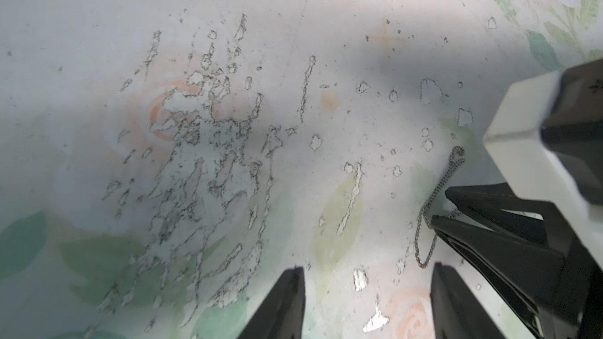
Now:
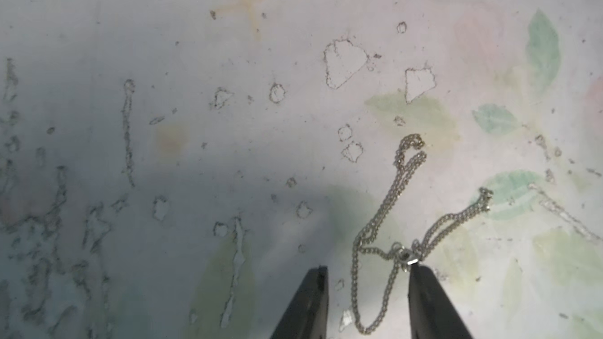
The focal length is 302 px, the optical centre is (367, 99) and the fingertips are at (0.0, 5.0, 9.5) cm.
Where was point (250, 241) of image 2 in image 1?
[364, 181]
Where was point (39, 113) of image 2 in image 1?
[254, 55]
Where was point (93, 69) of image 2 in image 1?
[294, 41]
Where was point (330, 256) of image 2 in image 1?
[407, 205]
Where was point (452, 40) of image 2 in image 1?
[482, 101]
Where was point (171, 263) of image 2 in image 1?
[314, 180]
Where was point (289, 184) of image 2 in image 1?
[391, 152]
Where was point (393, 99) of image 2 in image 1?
[451, 122]
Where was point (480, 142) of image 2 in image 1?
[491, 163]
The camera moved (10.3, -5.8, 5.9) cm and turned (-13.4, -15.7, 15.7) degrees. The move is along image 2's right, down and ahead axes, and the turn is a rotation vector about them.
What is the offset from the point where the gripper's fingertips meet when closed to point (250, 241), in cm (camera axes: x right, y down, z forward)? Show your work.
Same point in image 1: (364, 181)
Lens distortion: small
With the camera's turn undone = (364, 181) rotated by (13.4, 15.7, -15.7) degrees = (460, 97)
Parallax in x = 460 - 250 = 210 px
Pixels from centre = 460 - 367 = 93 px
Depth = (focal length * move right - pixels from centre * move ahead) / parallax = (302 * 10.3 - 93 * 5.9) / 210 = (3110.6 - 548.7) / 210 = 2561.9 / 210 = 12.2 cm
Right of the camera ≈ -4.7 cm
Down from the camera ≈ 5.3 cm
From the fingertips = (right, down, depth) - fingertips = (-4.7, 5.3, 12.2) - (0.0, 5.0, 9.5) = (-4.7, 0.3, 2.7) cm
Would closing now pinch that exact spot? no
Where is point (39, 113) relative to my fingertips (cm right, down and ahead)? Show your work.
Same point in image 1: (254, 55)
Lens distortion: small
With the camera's turn undone = (254, 55) rotated by (13.4, 15.7, -15.7) degrees = (321, 7)
Parallax in x = 321 - 39 = 282 px
Pixels from centre = 321 - 367 = -46 px
Depth = (focal length * move right - pixels from centre * move ahead) / parallax = (302 * 10.3 - (-46) * 5.9) / 282 = (3110.6 - (-271.4)) / 282 = 3382 / 282 = 12.0 cm
Right of the camera ≈ -13.0 cm
Down from the camera ≈ 0.4 cm
From the fingertips = (right, down, depth) - fingertips = (-13.0, 0.4, 12.0) - (0.0, 5.0, 9.5) = (-13.0, -4.6, 2.5) cm
Would closing now pinch that exact spot? no
